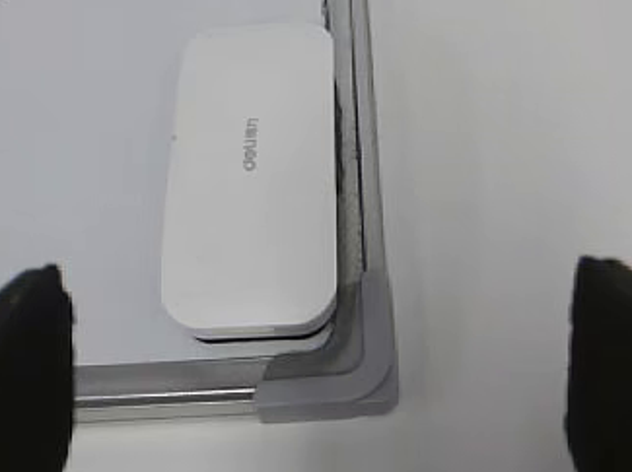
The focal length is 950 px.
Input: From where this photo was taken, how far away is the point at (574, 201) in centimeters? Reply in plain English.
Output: Roughly 36.5 cm.
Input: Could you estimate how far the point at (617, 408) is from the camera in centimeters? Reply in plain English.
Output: That's 10.4 cm.
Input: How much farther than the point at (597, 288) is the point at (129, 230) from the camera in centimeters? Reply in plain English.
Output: by 26.1 cm
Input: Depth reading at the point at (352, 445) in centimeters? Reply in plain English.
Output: Somewhere near 32.7 cm.
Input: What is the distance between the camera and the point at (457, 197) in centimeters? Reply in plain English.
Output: 37.0 cm.
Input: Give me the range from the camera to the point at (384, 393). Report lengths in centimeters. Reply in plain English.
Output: Its depth is about 32.2 cm.
